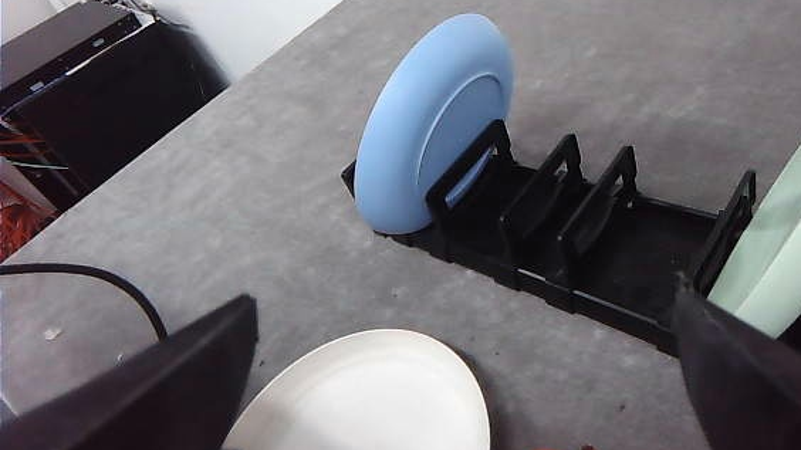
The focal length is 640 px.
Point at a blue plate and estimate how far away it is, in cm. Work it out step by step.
Location: (449, 87)
Opposite edges: (362, 215), (496, 28)
Size in the image = sqrt((496 - 362)^2 + (215 - 28)^2) = 230 px
Real size: about 18.3 cm
Depth = focal length * real size / size in the image = 640 * 18.3 / 230 = 50.9 cm
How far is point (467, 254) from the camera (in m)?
0.536
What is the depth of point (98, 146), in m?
1.602
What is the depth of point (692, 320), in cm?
11.5
